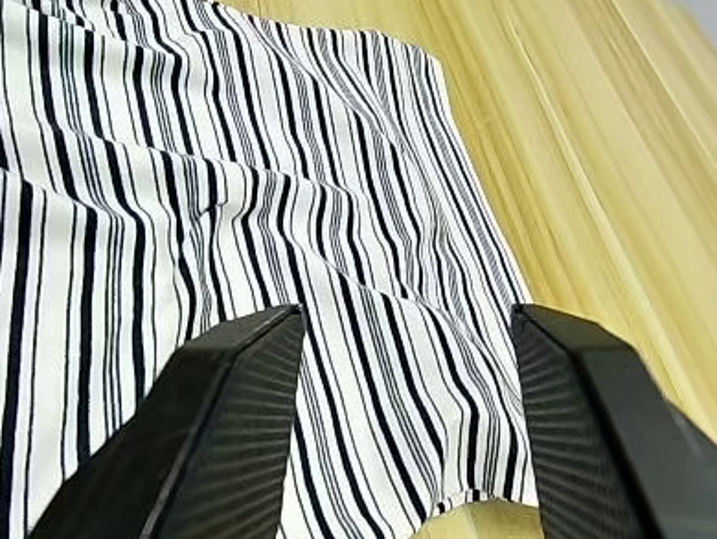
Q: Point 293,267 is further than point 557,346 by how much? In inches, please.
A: 6.6 inches
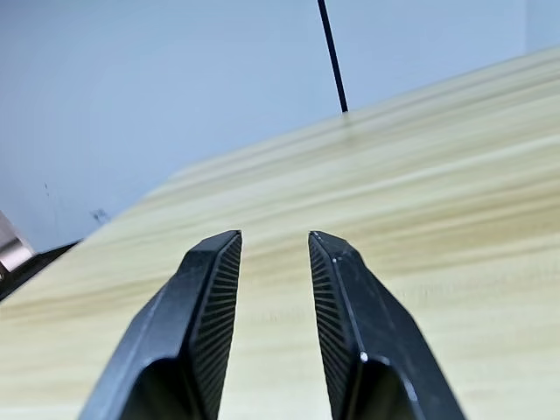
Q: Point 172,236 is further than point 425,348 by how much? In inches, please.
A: 10.7 inches
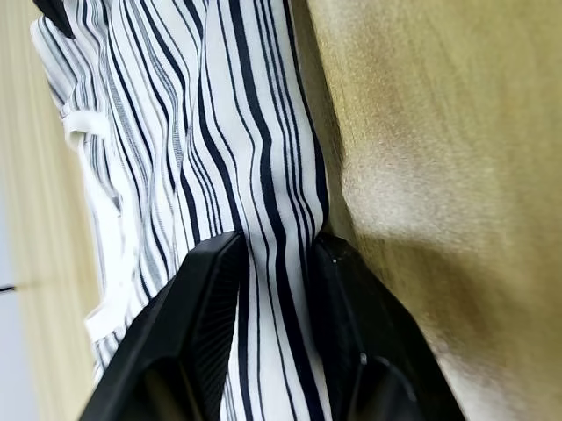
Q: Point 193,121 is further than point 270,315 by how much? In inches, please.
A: 1.0 inches
